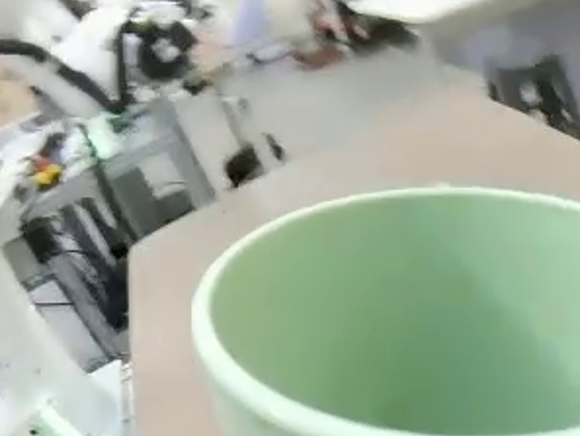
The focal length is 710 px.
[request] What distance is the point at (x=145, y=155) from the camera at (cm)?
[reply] 221.7 centimetres or so.
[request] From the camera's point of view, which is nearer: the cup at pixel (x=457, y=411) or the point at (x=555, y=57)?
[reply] Pretty sure it's the cup at pixel (x=457, y=411).
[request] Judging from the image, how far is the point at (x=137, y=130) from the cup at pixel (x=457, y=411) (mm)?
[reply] roughly 2362 millimetres
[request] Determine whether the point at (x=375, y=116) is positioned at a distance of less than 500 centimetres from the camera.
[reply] yep
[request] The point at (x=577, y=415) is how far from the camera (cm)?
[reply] Its depth is about 13.8 centimetres.
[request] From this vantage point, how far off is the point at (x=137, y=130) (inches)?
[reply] The point at (x=137, y=130) sits about 95.3 inches away.
